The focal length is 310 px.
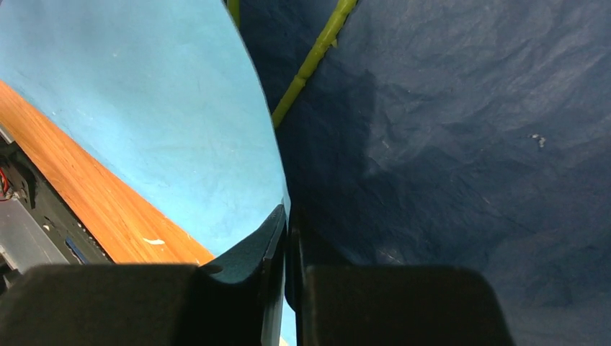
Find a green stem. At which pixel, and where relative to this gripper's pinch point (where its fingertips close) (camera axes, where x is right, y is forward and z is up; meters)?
(310, 65), offset (0.009, -0.034, 0.059)

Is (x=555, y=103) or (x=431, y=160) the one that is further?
(x=431, y=160)

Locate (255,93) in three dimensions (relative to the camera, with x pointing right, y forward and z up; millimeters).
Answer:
(-20, 128, 32)

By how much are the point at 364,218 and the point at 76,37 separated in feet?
0.62

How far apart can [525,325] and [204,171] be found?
6.11 inches

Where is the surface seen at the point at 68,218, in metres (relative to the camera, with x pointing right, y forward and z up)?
(-0.276, 0.361, -0.055)

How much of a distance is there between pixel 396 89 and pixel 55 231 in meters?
0.47

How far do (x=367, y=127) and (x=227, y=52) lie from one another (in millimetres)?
65

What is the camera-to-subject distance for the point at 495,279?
11.1cm

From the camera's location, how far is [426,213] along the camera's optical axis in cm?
11.5

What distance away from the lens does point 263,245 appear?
93 mm

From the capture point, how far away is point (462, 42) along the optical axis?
0.09 metres

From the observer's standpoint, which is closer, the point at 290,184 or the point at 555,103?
the point at 555,103

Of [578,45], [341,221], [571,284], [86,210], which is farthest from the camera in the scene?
[86,210]

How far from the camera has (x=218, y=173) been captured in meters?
0.16

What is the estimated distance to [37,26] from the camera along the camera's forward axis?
7.53 inches

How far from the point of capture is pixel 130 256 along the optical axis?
30.1 centimetres

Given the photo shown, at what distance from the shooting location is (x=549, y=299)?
0.10 m
